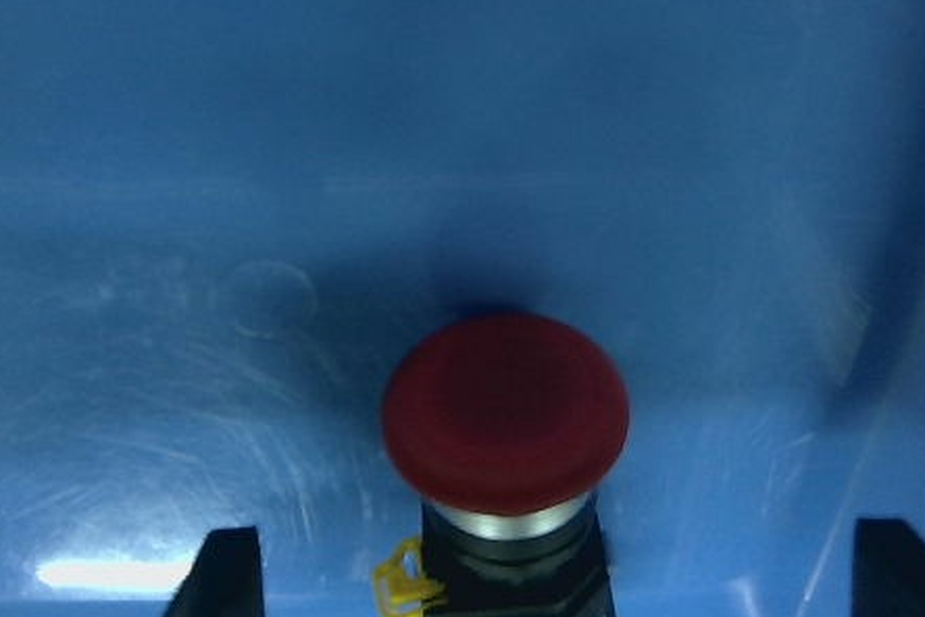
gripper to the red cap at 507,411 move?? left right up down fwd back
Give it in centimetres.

0.7 to the left / 2.6 up / 1.0 back

